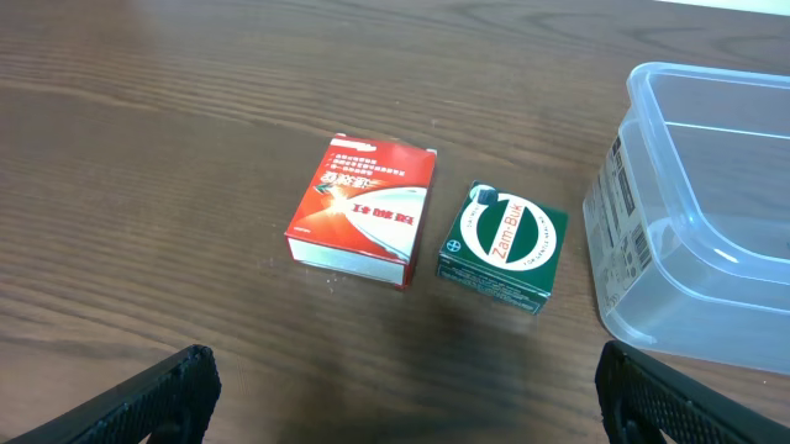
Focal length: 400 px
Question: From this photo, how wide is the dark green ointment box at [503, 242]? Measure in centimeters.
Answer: 6.1 cm

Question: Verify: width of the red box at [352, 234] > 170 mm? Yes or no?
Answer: no

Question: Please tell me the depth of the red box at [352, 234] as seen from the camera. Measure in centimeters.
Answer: 22.2 cm

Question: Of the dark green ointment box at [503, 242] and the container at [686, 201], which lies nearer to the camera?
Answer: the container

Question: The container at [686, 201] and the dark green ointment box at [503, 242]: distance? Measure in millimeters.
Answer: 92 mm

